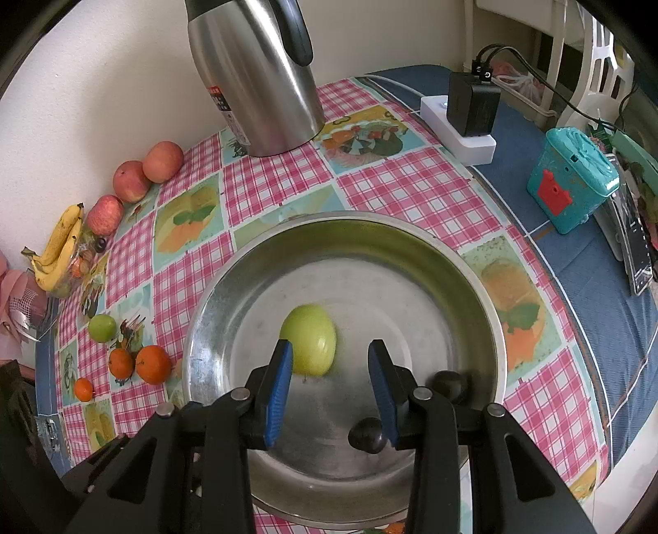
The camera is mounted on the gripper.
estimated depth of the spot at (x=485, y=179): 21.0 cm
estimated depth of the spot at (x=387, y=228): 17.8 cm
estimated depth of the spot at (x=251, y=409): 7.3 cm
